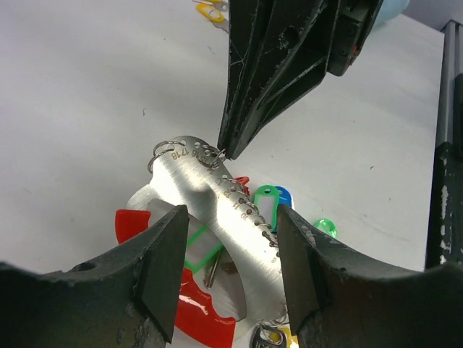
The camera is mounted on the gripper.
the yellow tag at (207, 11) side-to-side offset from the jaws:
left: 0.035 meters
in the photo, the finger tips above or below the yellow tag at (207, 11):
below
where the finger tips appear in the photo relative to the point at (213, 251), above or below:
above
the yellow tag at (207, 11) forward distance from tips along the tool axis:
0.355 meters
